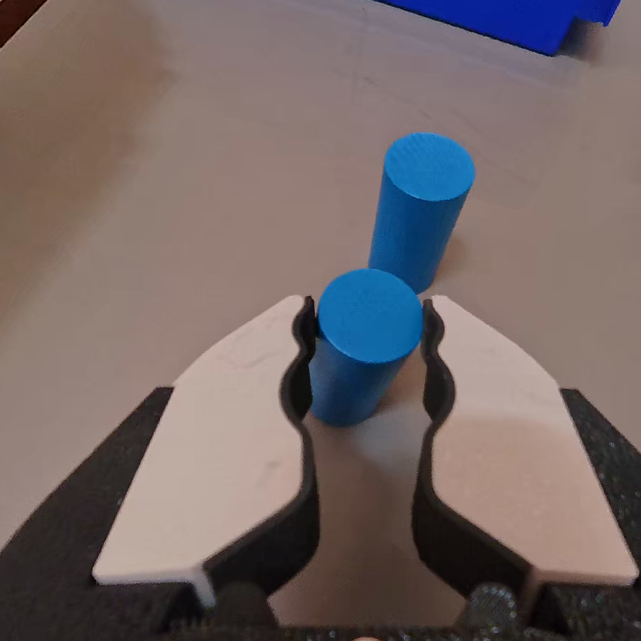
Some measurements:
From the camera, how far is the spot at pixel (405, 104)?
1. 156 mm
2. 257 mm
2
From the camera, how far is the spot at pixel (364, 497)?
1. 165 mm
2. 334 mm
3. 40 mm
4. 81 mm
1
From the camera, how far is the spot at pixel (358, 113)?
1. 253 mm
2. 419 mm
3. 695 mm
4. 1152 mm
1
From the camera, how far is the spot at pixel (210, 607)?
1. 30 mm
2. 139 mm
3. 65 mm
3
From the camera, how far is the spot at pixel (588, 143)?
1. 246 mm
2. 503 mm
1
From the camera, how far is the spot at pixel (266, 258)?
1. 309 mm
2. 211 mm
2
